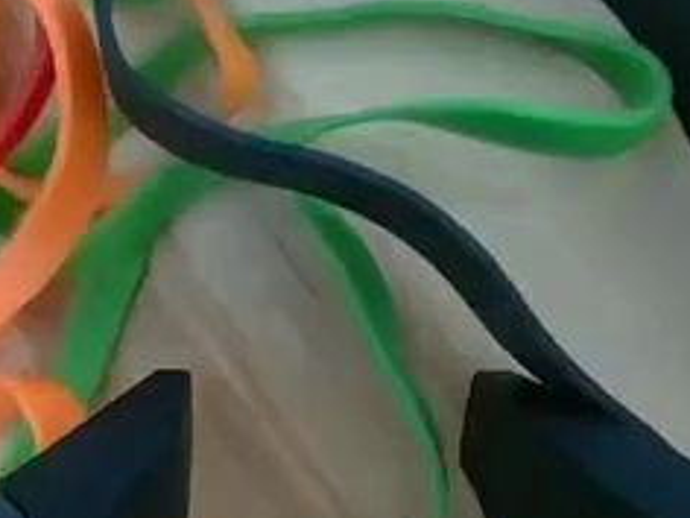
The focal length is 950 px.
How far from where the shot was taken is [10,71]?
0.115 m

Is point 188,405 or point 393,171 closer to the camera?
point 188,405

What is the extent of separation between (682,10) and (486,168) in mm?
28

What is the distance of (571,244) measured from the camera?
0.118 meters

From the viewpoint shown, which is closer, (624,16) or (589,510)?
(589,510)

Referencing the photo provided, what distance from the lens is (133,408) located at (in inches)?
3.49

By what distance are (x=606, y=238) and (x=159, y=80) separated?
0.058 m

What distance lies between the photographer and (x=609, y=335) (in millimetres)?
118

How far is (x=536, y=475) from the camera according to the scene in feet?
0.295

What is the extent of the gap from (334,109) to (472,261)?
0.030 metres

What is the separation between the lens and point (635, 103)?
0.380ft

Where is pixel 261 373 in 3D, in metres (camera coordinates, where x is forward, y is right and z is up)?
(0.117, -0.011, -0.014)

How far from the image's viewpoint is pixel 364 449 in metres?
0.117

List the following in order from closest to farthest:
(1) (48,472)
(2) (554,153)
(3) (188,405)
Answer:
(1) (48,472)
(3) (188,405)
(2) (554,153)

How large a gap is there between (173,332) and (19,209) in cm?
2.5

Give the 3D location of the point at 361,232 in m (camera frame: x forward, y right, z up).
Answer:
(0.116, 0.002, 0.003)

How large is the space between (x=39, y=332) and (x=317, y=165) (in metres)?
0.044

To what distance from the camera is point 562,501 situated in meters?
0.086

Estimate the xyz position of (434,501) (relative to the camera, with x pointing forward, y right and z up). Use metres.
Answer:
(0.117, 0.011, -0.030)

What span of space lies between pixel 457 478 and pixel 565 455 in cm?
3.5

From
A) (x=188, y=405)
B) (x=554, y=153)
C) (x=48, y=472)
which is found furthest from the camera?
(x=554, y=153)

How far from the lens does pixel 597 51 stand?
0.379ft

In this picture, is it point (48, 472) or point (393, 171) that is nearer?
point (48, 472)
